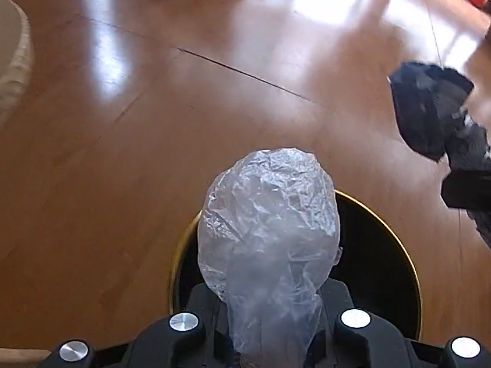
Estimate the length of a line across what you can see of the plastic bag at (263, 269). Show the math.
Real size ≈ 3.2 cm
Endpoints: (198, 255), (323, 283)
Apparent size = √((323 - 198)² + (283 - 255)²) = 128 px
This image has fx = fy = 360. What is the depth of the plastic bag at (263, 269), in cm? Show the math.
Depth = focal length × real size / apparent size = 360 × 3.2 / 128 = 9.0 cm
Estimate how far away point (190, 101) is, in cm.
78.8
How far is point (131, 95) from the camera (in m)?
0.75
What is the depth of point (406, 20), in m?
1.53
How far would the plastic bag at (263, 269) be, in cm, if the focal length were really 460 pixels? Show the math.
Depth = focal length × real size / apparent size = 460 × 3.2 / 128 = 11.5 cm
